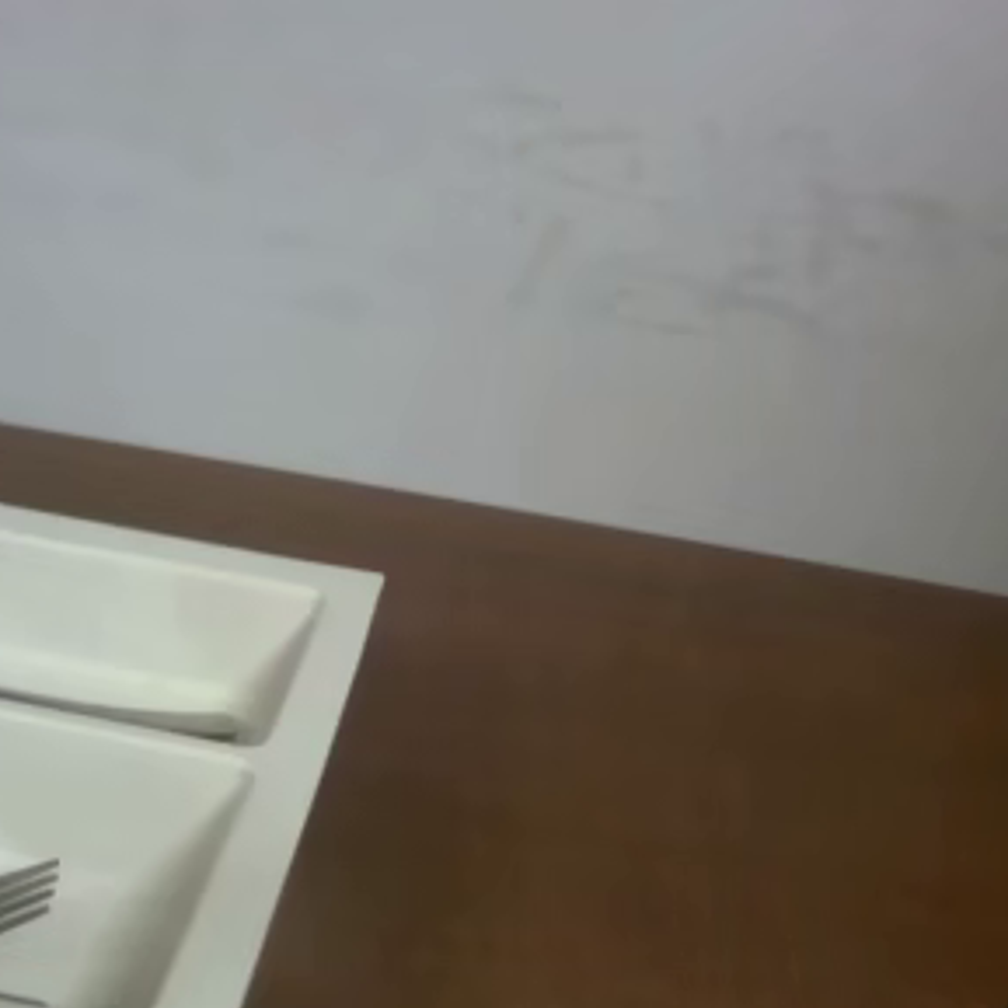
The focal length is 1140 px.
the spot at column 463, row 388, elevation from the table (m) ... 0.06
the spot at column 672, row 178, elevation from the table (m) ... 0.18
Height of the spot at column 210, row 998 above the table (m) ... 0.05
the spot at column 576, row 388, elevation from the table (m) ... 0.07
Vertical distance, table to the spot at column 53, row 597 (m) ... 0.03
